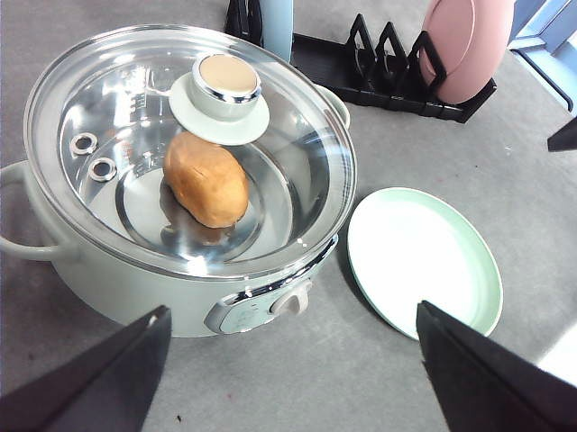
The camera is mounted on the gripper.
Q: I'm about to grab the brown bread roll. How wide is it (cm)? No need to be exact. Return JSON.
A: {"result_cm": 9}
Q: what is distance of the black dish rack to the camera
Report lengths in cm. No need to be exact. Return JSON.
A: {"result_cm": 66}
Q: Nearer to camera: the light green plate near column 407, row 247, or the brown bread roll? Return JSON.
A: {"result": "brown bread roll"}
